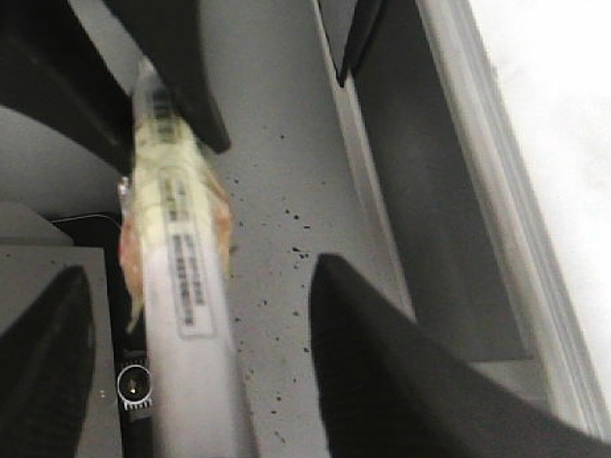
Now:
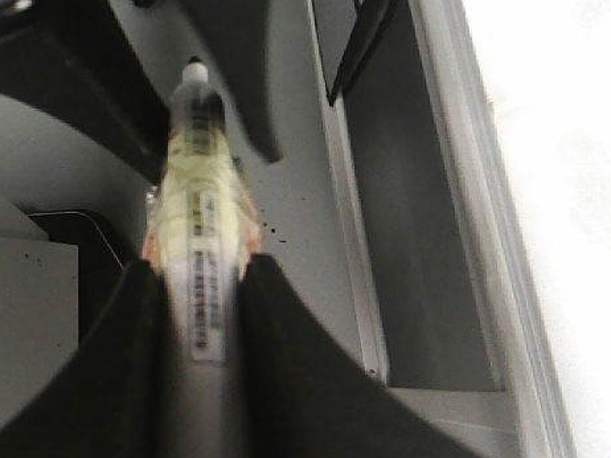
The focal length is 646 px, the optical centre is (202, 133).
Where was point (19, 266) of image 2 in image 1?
[46, 273]
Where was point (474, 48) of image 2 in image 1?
[473, 14]
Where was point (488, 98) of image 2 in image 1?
[492, 63]
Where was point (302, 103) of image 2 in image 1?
[314, 87]
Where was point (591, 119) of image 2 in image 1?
[597, 75]
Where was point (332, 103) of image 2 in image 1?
[342, 84]
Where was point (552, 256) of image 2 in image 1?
[568, 216]
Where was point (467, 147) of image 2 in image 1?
[474, 115]
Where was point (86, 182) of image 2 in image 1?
[106, 184]
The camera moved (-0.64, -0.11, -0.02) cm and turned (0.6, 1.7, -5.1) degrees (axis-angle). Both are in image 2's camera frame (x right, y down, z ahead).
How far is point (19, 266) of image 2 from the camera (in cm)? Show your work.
Same point in image 1: (46, 273)
Lens distortion: small
Without the rotation = (46, 273) rotated by (-0.6, -1.7, 5.1) degrees = (13, 266)
Disparity in x = 13 − 19 = -6 px, too small to triangulate
Depth ≈ 76.3 cm
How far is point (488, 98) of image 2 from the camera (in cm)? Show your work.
Same point in image 1: (492, 63)
Lens distortion: small
Without the rotation = (492, 63) rotated by (-0.6, -1.7, 5.1) degrees = (474, 96)
Disparity in x = 474 − 488 = -14 px
Pixels from centre = 474 − 202 = 272 px
Depth = (focal length × move right − pixels from centre × move ahead) / disparity = (646 × (-0.64) − 272 × (-0.02)) / (-14) = (-413.44 − (-5.44)) / (-14) = -408 / (-14) = 29.1 cm
